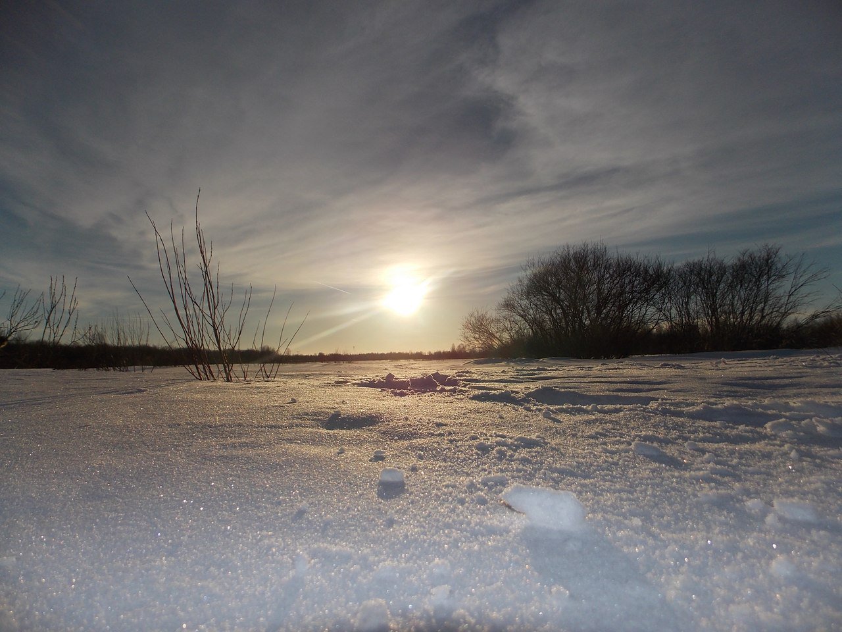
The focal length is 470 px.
Prompt: What's the camera depth reading for the ice chunk @ [547, 507] in cm?
Response: 45.4 centimeters

